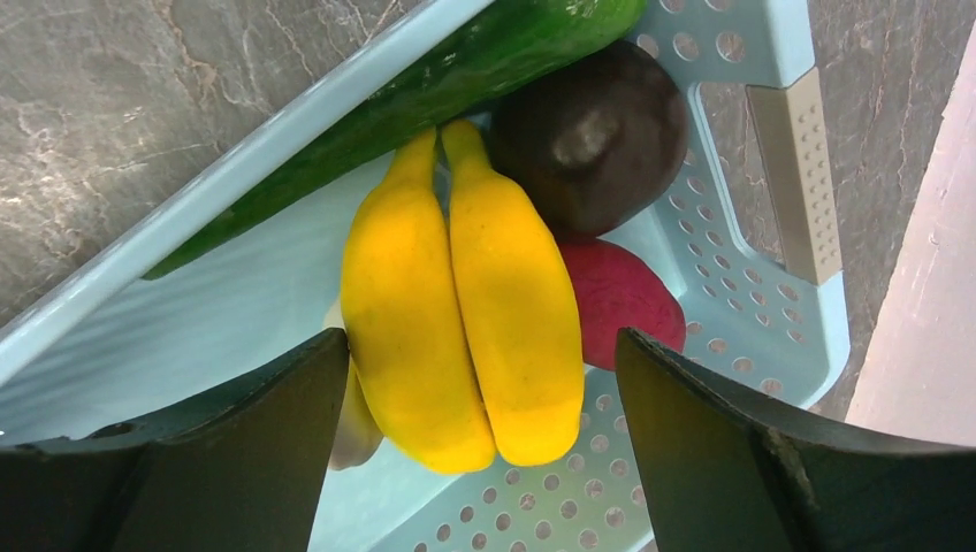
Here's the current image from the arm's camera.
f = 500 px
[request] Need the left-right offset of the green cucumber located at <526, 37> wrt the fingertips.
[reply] Right 0.012 m
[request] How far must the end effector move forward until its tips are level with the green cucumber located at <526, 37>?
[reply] 0.046 m
